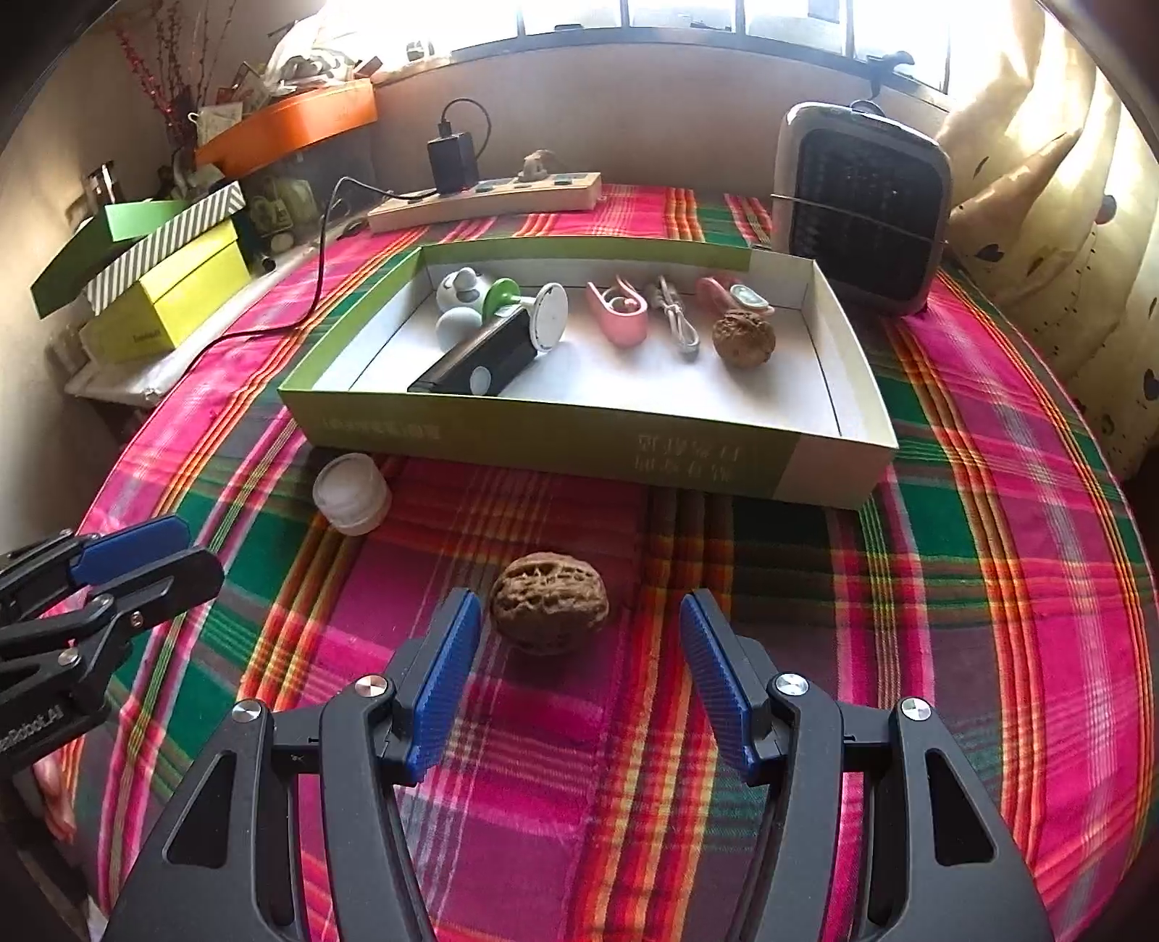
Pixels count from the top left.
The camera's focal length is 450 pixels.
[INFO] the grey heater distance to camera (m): 0.19
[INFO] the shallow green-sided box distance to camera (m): 0.15
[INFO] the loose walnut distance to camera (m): 0.11
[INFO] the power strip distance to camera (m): 0.37
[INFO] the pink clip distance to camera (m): 0.22
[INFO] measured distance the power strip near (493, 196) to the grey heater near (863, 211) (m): 0.33
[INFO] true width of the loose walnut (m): 0.03
